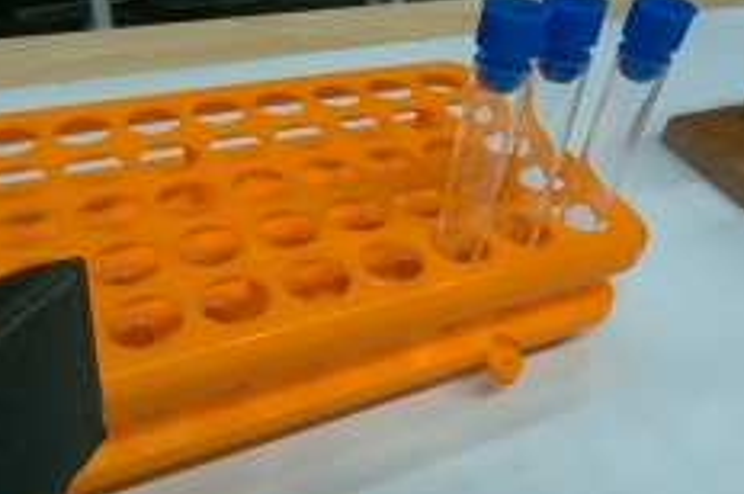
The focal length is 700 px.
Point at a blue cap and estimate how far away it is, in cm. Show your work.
Pixel: (662, 11)
Endpoints: (626, 21), (678, 47)
Size in the image = sqrt((678 - 626)^2 + (47 - 21)^2) = 58 px
True size ≈ 1.5 cm
Depth = focal length * true size / size in the image = 700 * 1.5 / 58 = 18.1 cm
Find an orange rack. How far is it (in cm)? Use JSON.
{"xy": [242, 200], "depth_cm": 20.6}
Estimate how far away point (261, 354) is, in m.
0.171
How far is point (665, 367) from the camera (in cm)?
24.2
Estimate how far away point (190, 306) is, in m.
0.173
